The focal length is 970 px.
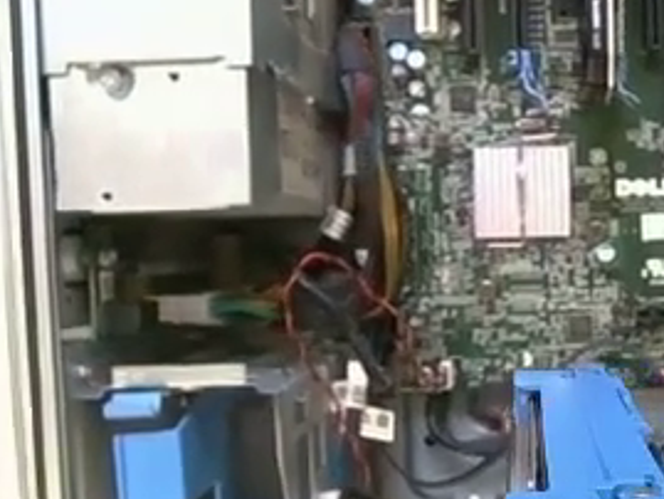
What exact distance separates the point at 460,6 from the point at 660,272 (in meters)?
0.153

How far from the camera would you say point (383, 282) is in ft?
1.319

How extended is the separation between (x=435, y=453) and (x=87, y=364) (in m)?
0.187

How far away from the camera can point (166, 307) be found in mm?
378

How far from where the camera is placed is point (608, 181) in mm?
433

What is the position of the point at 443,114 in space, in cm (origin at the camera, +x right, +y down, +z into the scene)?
(5.2, -6.2, 44.6)

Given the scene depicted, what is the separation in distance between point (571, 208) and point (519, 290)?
1.76 inches

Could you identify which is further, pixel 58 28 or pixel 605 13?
pixel 605 13

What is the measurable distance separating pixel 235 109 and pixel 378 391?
0.144 metres

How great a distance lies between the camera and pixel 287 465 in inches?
12.96

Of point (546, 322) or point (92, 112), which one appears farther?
point (546, 322)

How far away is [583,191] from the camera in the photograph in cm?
43.6

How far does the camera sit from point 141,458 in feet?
1.083

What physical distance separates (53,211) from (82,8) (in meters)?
0.064

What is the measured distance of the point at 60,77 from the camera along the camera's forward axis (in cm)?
32.4

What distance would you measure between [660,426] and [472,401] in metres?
0.090

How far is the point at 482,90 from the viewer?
0.443 meters

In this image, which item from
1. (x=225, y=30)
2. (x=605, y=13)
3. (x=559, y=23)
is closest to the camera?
(x=225, y=30)

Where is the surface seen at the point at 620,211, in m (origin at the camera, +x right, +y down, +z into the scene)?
(0.133, -0.018, 0.432)

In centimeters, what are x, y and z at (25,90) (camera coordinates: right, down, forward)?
(-9.2, -4.9, 32.2)

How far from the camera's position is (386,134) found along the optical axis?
444 millimetres

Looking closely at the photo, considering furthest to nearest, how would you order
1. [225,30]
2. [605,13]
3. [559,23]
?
[559,23]
[605,13]
[225,30]

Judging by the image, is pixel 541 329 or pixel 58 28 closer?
pixel 58 28
